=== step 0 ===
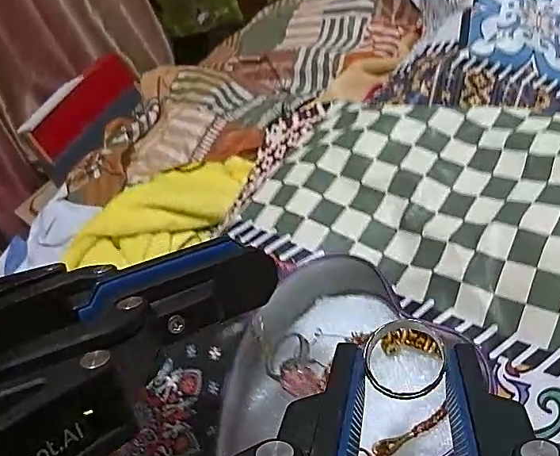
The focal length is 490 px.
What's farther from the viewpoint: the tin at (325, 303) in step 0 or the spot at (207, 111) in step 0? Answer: The spot at (207, 111) in step 0 is further away.
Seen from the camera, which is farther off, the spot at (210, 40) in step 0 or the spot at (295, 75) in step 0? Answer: The spot at (210, 40) in step 0 is further.
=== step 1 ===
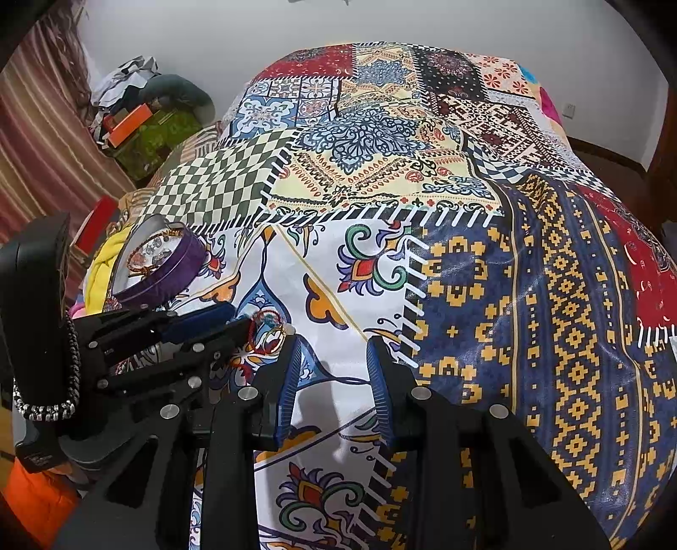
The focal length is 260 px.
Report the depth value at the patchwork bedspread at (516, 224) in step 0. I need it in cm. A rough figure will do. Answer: It's 18 centimetres away.
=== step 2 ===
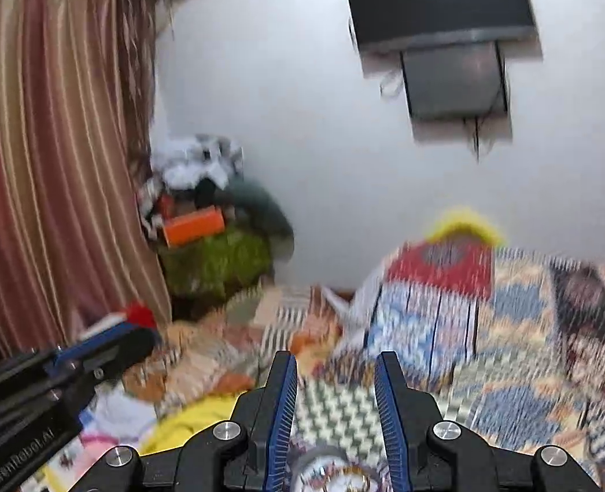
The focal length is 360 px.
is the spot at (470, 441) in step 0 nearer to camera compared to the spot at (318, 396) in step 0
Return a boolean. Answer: True
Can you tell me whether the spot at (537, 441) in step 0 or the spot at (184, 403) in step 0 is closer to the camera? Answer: The closer one is the spot at (537, 441) in step 0.
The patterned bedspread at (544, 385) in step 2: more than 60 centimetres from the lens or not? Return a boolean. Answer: False
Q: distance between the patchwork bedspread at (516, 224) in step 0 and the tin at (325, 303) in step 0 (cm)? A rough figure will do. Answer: approx 9 centimetres
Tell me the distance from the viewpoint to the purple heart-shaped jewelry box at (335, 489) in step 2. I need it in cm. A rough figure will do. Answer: The camera is 31 centimetres from the purple heart-shaped jewelry box at (335, 489) in step 2.
